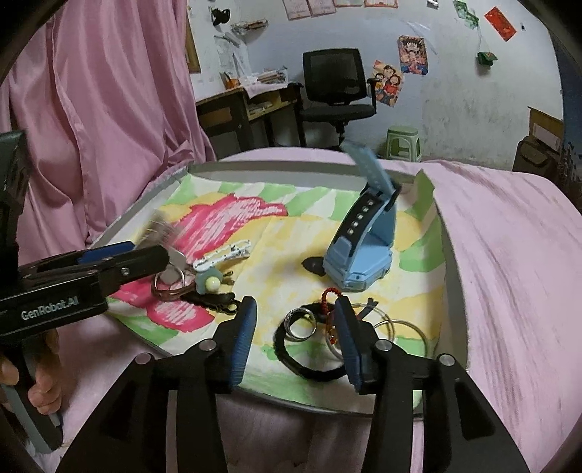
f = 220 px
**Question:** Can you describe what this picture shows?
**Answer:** A black gripper reaches over a tray with a colourful bottom holding a roll of blue tape, bracelets or bands and other small items, with a desk, an office chair and a wall with pictures in the background.

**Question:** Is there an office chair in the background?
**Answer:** Yes, a black one.

**Question:** closest to cam between the shallow tray near (451,271) and the surface at (226,82)? Tell me briefly.
**Answer:** That would be the shallow tray near (451,271).

**Question:** Distance, the shallow tray near (451,271) to the surface at (116,189) in m? Tell me briefly.
**Answer:** Somewhere around 0.809 meters.

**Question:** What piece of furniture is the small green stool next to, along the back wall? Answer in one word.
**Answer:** Chair

